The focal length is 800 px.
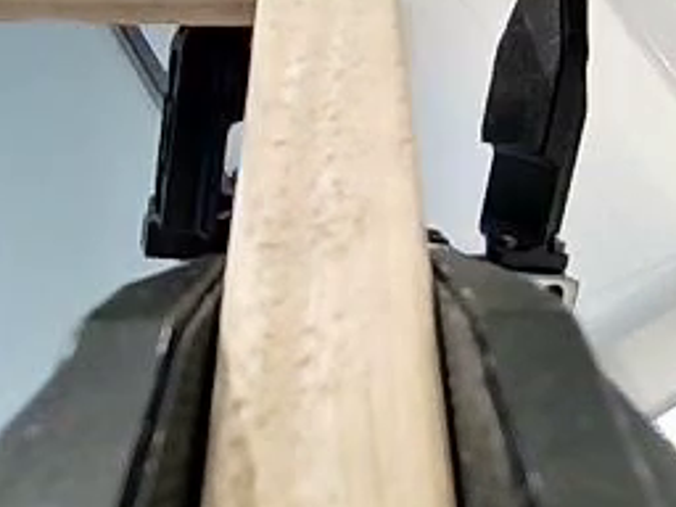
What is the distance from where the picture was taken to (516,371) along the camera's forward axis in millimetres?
67

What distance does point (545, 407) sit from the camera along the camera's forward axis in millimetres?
64

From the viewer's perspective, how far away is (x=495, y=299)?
0.075 m

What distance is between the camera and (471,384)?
0.071m

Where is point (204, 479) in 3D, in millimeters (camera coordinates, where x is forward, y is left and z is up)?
(74, 12, -20)

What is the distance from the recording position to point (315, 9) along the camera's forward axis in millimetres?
111

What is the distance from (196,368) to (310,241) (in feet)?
0.063

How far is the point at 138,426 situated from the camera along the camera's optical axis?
6.4 centimetres

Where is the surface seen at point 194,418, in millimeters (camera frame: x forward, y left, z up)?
(74, 13, -15)

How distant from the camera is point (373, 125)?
0.318 feet

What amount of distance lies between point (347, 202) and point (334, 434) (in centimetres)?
2.7

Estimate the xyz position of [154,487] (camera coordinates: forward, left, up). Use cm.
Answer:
(6.3, 1.4, -1.8)

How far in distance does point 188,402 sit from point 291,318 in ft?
0.045

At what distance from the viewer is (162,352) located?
69mm

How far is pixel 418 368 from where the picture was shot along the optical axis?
77mm
